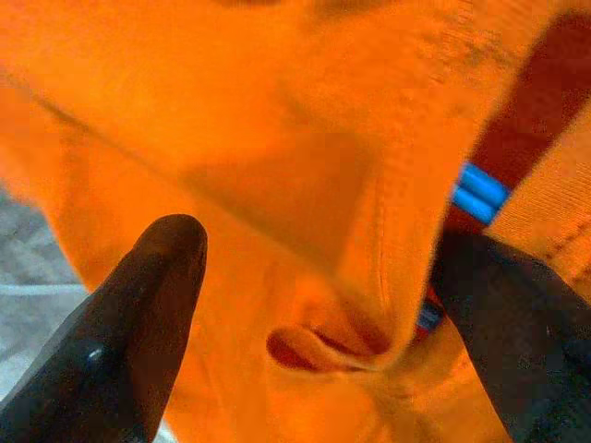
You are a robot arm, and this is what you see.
[INFO] the point at [358, 229] distance from lens: 9.2 cm.
[INFO] the point at [537, 238] range from camera: 8.4 cm.
[INFO] estimated depth of the point at [468, 216]: 8.6 cm.
[INFO] camera-nearest of the point at [137, 339] and the point at [557, 264]: The point at [137, 339].
[INFO] the point at [449, 153] camera range: 7.6 cm.
